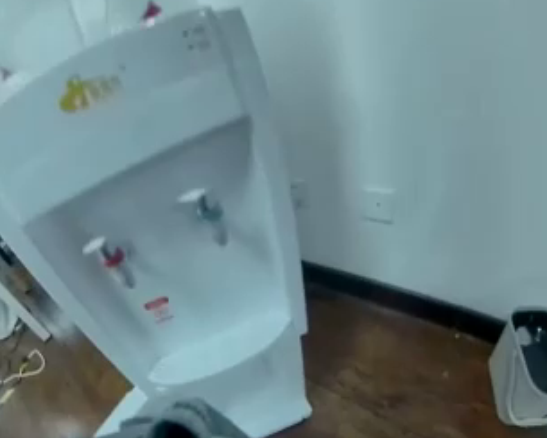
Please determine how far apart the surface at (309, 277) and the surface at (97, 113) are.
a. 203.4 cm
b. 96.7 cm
b
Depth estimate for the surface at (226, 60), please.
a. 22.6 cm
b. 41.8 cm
a
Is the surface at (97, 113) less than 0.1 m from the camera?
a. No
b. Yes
a
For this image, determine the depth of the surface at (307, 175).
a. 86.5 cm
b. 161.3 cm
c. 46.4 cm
a
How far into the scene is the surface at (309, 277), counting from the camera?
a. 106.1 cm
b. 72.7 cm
a
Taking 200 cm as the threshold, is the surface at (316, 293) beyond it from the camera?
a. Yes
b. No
b
